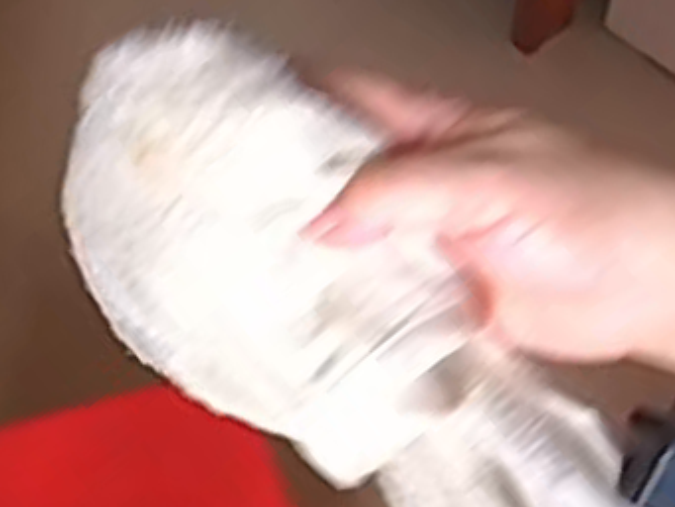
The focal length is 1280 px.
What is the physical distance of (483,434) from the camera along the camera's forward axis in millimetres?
391

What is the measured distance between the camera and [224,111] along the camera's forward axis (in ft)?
1.114

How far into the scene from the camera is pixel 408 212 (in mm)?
343

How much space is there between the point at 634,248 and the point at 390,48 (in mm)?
1640

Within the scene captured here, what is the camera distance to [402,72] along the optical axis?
1961 millimetres

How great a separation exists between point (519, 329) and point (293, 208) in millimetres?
80

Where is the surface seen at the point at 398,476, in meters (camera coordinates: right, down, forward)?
(0.021, 0.076, 0.438)

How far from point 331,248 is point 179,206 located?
0.141 ft

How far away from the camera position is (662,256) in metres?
0.342

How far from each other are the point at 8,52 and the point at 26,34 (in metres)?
0.042

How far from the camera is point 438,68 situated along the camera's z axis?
193.0cm

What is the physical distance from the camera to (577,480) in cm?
41.6

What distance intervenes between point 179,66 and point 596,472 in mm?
199

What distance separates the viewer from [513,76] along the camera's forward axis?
1.885 m

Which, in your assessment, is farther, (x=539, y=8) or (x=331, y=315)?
(x=539, y=8)

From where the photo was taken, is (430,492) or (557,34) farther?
(557,34)

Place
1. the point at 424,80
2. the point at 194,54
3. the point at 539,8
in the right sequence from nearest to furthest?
the point at 194,54 < the point at 539,8 < the point at 424,80

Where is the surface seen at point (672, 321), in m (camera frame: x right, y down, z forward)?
(0.094, 0.019, 0.355)

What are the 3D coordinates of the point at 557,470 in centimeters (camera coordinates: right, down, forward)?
(7.1, 7.0, 41.0)

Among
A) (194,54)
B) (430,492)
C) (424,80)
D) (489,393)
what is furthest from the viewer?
(424,80)

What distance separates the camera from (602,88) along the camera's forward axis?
1.874 m

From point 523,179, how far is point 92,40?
178.6 centimetres

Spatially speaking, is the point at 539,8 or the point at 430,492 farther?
the point at 539,8
